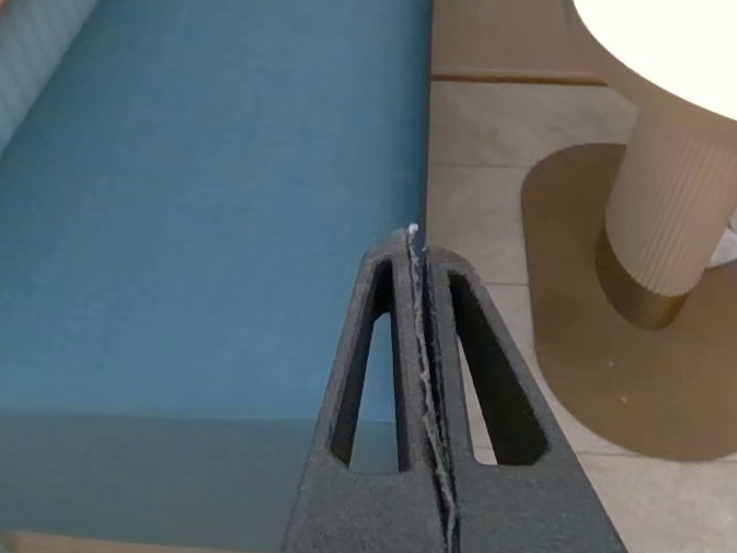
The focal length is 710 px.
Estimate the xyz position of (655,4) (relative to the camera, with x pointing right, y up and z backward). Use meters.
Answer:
(0.180, 0.171, -0.454)

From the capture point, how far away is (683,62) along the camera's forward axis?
411 mm

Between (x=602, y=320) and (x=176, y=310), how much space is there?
781 mm

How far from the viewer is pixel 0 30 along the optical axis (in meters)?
0.807

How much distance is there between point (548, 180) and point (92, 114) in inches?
34.76

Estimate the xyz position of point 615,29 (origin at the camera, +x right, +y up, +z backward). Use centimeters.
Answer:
(14.9, 14.9, -43.6)

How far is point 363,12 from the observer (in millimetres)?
968

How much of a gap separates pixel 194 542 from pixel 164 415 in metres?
0.293

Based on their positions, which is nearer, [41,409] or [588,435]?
[41,409]

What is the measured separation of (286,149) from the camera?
0.773 metres

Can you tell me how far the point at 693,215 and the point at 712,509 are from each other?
40.8 centimetres

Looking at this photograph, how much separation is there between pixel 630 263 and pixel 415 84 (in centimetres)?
49.0

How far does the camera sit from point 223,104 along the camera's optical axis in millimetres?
834

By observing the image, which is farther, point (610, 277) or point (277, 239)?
point (610, 277)

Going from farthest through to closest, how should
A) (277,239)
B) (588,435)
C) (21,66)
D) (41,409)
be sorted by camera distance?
(588,435) → (21,66) → (277,239) → (41,409)

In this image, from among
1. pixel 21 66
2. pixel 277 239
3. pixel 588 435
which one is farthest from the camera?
pixel 588 435

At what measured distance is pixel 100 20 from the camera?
3.217ft

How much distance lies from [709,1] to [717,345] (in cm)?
81.2

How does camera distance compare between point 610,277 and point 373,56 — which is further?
point 610,277

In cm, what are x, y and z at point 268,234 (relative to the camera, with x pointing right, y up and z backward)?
(-9.8, 3.9, -68.5)

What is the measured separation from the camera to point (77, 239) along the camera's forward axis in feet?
2.262

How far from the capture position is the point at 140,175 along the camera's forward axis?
752mm

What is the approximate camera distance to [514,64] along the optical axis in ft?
5.394
